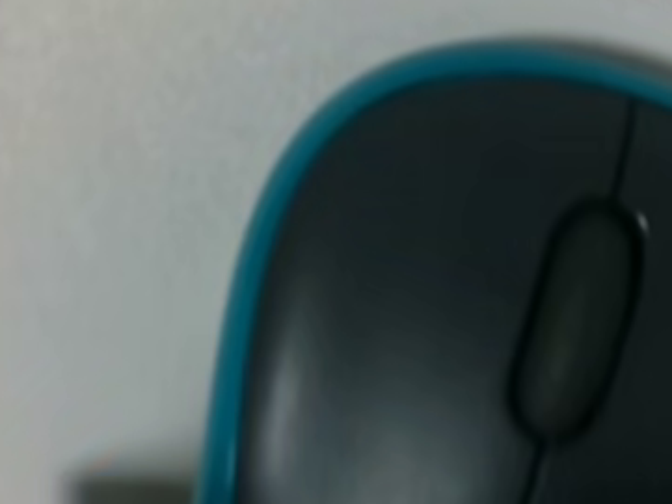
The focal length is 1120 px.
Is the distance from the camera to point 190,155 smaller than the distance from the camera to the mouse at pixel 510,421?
No

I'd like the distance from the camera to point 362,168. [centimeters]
Maybe 9.9 cm.

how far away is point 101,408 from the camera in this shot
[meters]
Close to 0.127 m.

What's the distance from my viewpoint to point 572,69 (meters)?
I'd say 0.102 m.

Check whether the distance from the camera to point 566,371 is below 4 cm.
No

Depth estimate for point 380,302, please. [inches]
Approximately 3.8 in.

